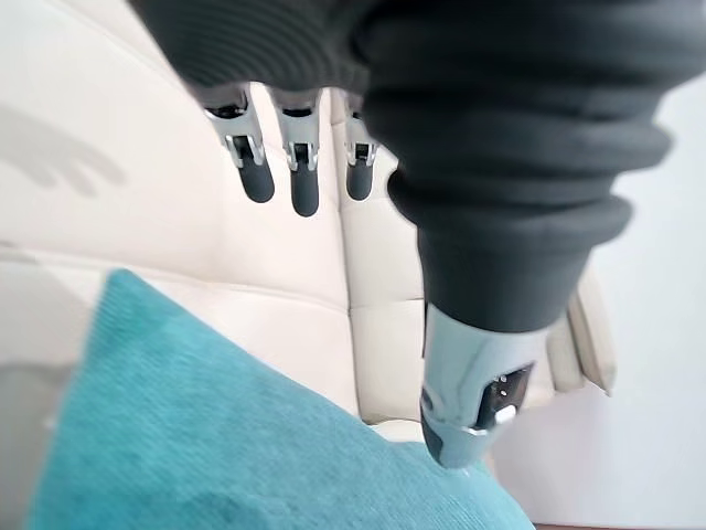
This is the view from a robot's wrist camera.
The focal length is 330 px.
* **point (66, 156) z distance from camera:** 21 centimetres.
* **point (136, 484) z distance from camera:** 9 centimetres.
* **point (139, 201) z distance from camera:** 25 centimetres.
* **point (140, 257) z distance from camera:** 24 centimetres.
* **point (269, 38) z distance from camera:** 6 centimetres.
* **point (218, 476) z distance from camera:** 10 centimetres.
